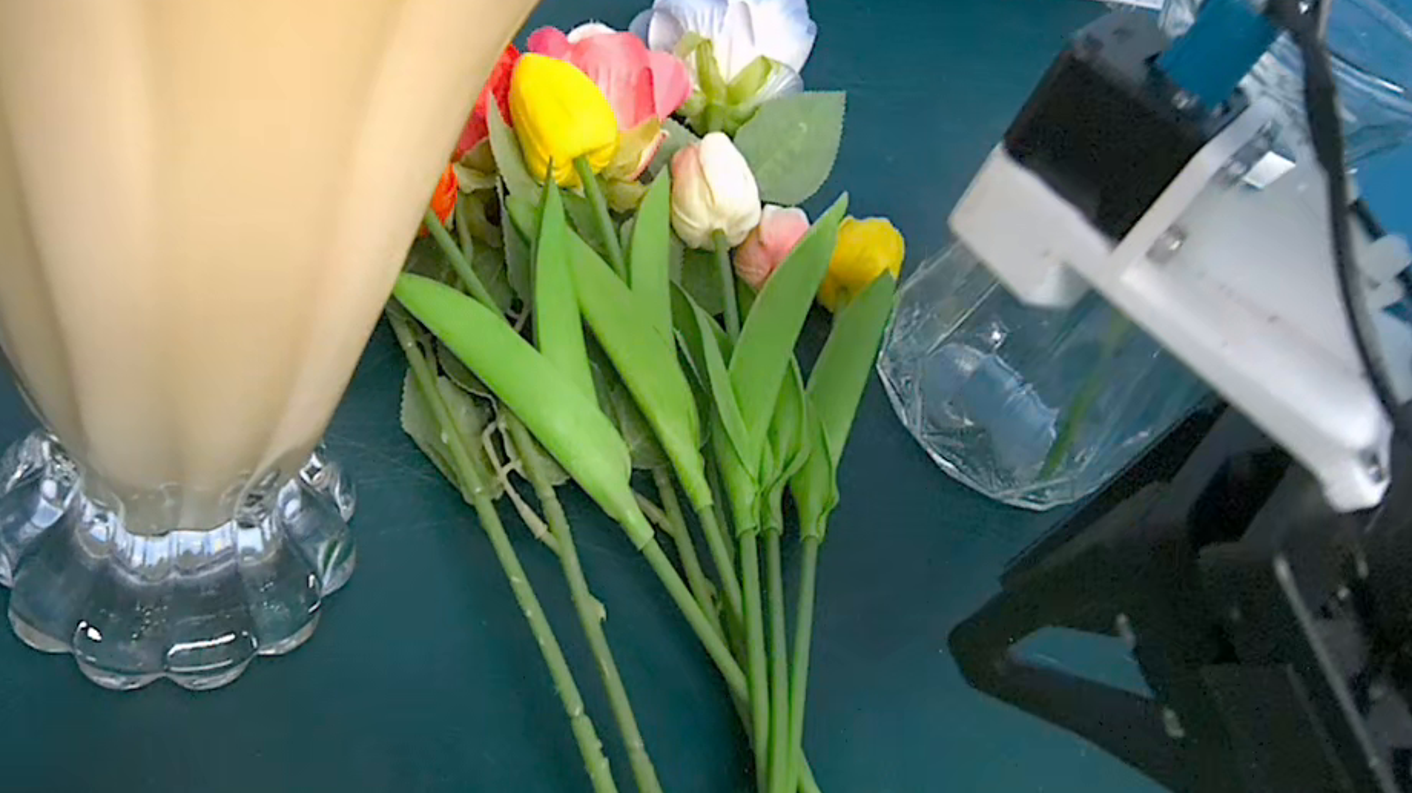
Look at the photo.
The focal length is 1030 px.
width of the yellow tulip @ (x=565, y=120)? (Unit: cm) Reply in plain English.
My estimate is 3.7cm.
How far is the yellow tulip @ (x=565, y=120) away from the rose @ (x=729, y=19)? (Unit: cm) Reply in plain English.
Looks like 7.9cm.
